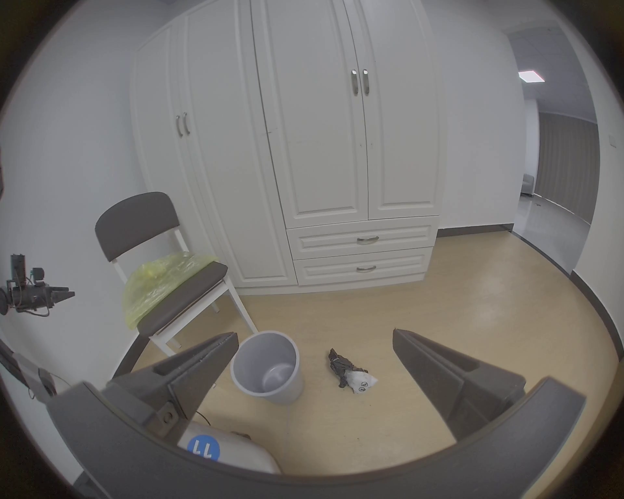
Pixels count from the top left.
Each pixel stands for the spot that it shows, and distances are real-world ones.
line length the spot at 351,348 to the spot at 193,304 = 67.5 cm.
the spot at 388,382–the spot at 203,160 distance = 124.1 cm.
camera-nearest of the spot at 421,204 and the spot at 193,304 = The spot at 193,304.
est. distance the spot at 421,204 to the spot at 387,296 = 53.7 cm.
